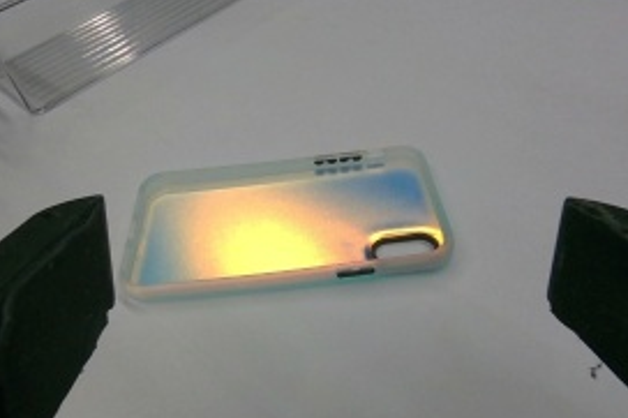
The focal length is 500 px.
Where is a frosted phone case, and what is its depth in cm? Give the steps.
Pixel: (331, 215)
Endpoints: (127, 240), (439, 205)
Apparent span = sqrt((439 - 127)**2 + (240 - 205)**2) = 314 px
Real span ~ 15.0 cm
Depth = focal length * real span / apparent span = 500 * 15.0 / 314 = 23.9 cm
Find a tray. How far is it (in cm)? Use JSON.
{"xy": [63, 5], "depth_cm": 32.9}
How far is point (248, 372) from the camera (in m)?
0.192
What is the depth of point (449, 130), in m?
0.275
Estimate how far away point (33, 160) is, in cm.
30.2
